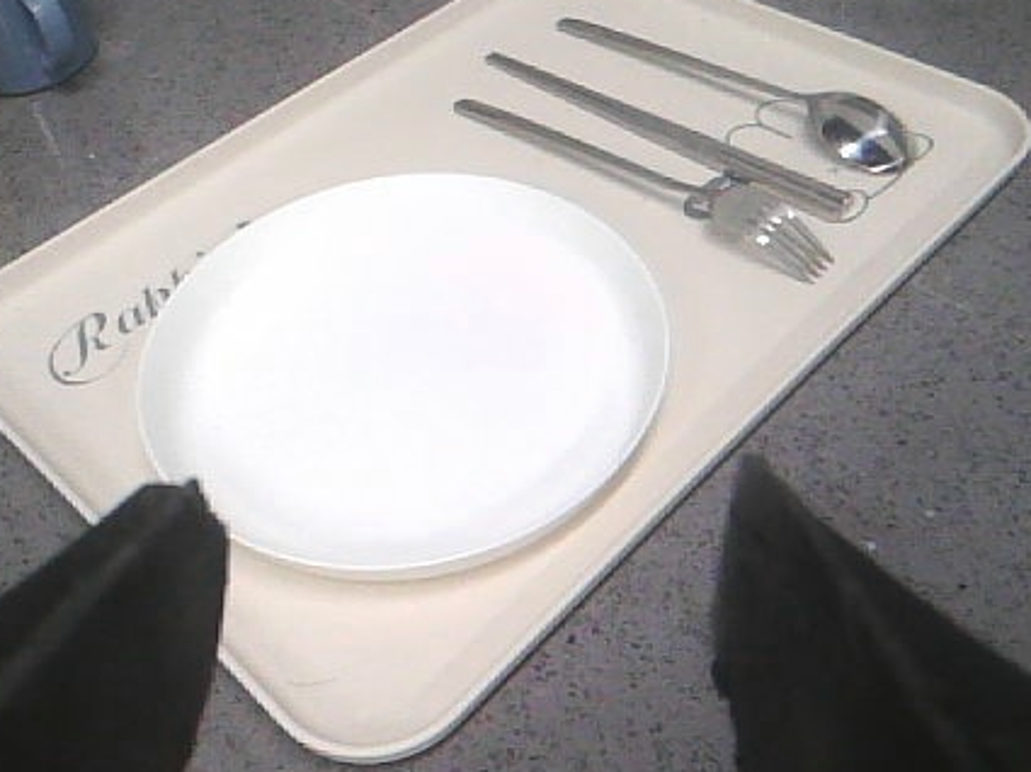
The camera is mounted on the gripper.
### I need the white plate @ (411, 365) at the spoon @ (859, 132). Do I move it left or right in the picture?
Right

### Someone wants to drag the fork @ (745, 212) to the white plate @ (411, 365). Do they drag it right or left in the picture?
Left

### Is the white plate @ (411, 365) broader than 10 cm? (Y/N)
Y

### To reach the white plate @ (411, 365) in this image, which way should the spoon @ (859, 132) go vertically?
Down

